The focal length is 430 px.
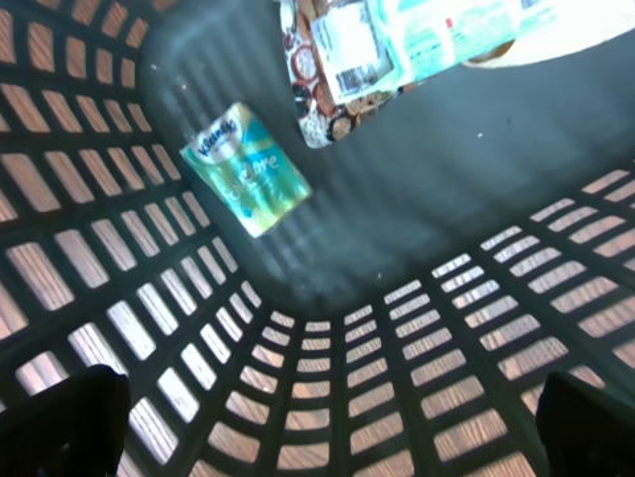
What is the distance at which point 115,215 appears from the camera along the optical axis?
207 mm

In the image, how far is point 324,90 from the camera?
0.870 ft

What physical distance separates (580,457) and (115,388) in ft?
0.320

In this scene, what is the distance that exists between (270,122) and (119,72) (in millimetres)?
96

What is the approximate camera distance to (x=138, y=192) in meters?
0.233

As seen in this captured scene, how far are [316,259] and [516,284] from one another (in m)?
0.137

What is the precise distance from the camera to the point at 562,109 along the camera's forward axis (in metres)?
0.280

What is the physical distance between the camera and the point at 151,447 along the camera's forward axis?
0.516 ft

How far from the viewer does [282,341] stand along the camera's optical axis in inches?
10.65

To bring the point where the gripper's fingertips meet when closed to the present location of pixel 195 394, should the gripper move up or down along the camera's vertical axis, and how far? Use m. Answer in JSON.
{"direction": "down", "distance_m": 0.035}

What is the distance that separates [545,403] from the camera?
0.304 ft

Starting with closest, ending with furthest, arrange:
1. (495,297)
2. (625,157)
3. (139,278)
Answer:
(139,278), (495,297), (625,157)

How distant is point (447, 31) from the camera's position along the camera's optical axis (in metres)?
0.233

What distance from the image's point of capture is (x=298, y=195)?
0.900 feet

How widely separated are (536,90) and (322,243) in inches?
6.92

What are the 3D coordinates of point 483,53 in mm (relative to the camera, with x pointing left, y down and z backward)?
(-104, -115, -265)

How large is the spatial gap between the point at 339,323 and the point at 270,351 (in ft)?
0.184

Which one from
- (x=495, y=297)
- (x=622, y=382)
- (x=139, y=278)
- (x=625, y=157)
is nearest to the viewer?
(x=622, y=382)

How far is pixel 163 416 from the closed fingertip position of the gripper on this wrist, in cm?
10.3

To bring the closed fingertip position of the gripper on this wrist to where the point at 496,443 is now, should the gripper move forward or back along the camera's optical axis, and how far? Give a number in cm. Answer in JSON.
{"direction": "forward", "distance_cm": 5.1}

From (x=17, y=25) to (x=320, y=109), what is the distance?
0.157m

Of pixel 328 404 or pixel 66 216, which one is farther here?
pixel 328 404

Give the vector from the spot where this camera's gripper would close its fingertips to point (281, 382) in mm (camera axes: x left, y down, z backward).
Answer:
(21, 44, -139)

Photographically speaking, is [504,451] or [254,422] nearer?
[504,451]

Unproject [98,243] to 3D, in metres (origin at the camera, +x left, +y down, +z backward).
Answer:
(0.094, 0.002, -0.187)

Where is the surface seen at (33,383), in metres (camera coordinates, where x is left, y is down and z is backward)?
(0.086, 0.044, -0.130)

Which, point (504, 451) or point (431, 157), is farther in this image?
point (431, 157)
